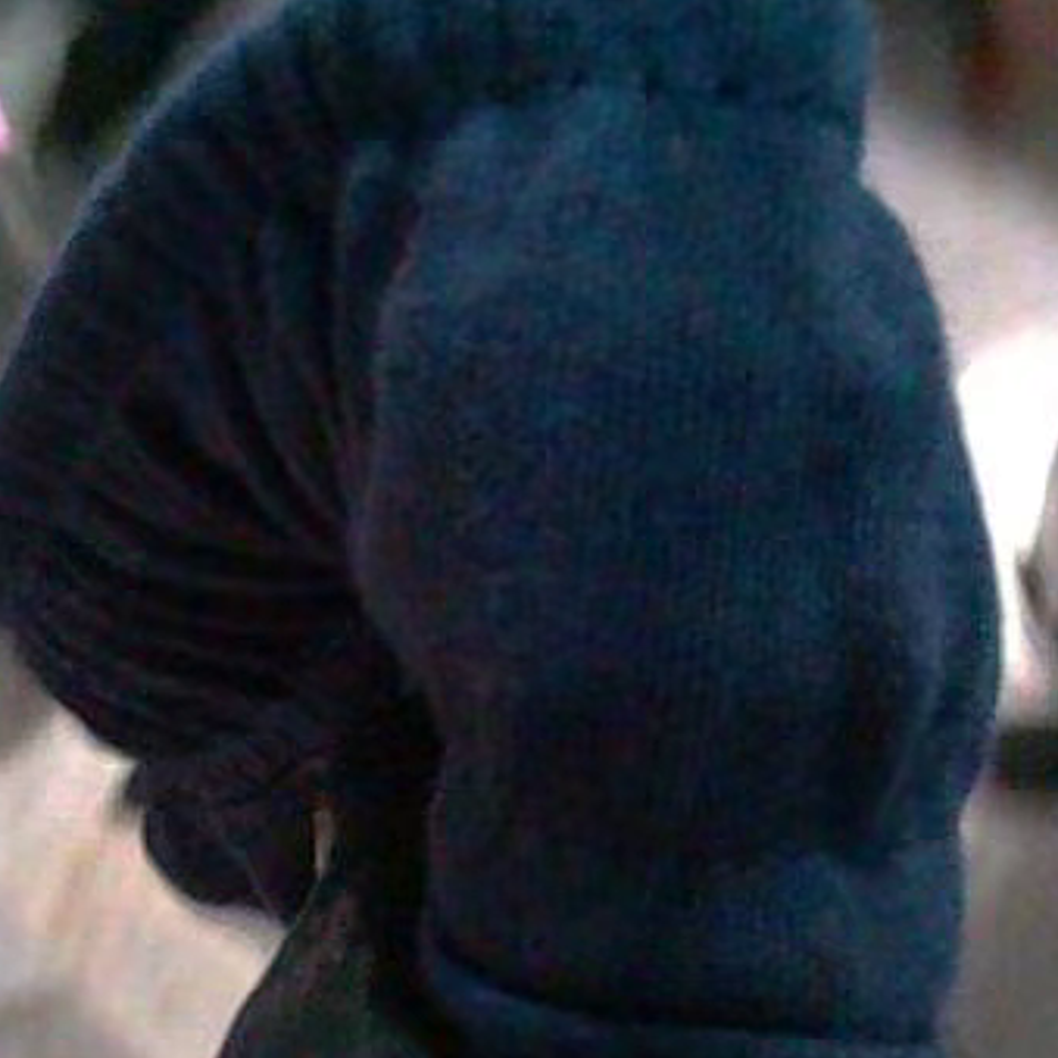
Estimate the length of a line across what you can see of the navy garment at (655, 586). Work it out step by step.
Actual size ~ 6.3 cm
Opposite edges: (214, 56), (957, 948)
Size in the image = sqrt((957 - 214)**2 + (948 - 56)**2) = 1161 px
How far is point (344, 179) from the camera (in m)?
0.068
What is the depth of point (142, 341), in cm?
8.3
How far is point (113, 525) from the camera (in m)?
0.093
